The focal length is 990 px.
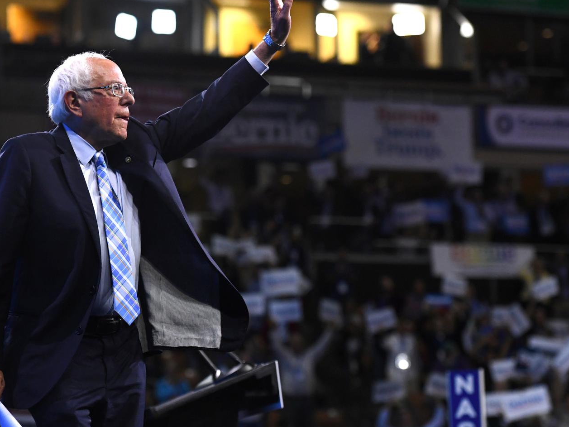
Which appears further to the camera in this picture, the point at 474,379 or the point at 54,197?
the point at 474,379

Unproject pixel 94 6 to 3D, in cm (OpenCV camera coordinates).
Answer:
(-358, -390, 1854)

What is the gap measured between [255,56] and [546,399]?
9.48 m

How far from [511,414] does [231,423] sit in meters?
8.47

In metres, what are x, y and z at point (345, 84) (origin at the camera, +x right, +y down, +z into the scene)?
(1.19, -2.53, 19.53)

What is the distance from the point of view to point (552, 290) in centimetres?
1504

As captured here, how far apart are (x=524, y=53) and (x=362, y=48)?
4482 mm

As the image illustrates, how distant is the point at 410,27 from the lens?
20.5 meters

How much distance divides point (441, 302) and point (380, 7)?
26.6 feet

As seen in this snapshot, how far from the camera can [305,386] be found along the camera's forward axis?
1189 cm

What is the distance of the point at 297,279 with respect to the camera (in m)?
13.1

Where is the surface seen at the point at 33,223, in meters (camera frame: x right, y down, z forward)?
(-0.76, 0.03, 2.99)

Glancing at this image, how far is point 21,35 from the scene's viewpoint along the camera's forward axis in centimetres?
1752

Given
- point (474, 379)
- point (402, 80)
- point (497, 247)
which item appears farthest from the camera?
point (402, 80)

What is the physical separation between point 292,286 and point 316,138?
15.5ft

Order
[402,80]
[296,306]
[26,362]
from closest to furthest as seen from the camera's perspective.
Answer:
[26,362] < [296,306] < [402,80]

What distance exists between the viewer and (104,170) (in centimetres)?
317

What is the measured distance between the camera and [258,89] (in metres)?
3.41

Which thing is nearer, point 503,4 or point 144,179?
point 144,179

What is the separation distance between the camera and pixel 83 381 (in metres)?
2.91

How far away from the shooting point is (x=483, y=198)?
59.1ft

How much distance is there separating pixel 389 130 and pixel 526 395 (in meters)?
6.59

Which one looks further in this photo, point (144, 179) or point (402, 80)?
point (402, 80)
